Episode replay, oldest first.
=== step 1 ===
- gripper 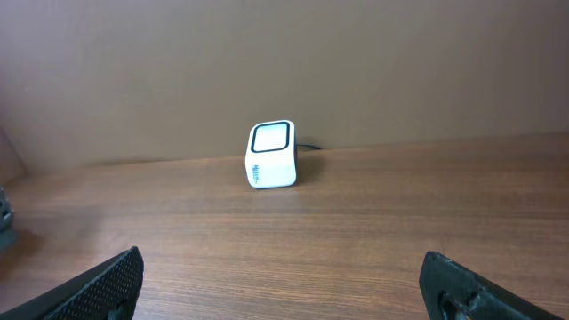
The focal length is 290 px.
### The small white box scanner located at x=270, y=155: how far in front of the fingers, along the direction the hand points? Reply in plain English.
Around 39.2 cm forward.

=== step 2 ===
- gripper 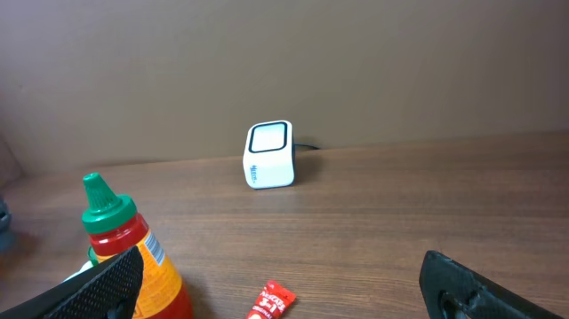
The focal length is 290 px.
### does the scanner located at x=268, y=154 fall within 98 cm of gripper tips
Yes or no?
yes

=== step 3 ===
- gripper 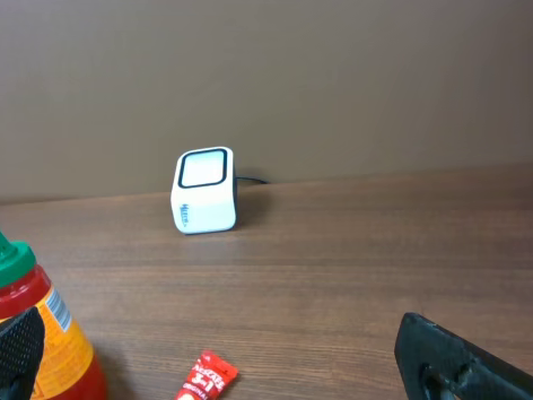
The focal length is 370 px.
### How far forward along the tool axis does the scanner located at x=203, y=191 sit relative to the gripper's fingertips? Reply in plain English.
Estimated 39.2 cm.

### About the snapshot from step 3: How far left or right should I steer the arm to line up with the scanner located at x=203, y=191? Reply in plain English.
Roughly 2.5 cm left for the scanner located at x=203, y=191.

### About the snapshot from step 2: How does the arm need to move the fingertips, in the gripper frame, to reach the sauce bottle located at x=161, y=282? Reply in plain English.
10.8 cm left, 13.6 cm down and 11.5 cm forward.

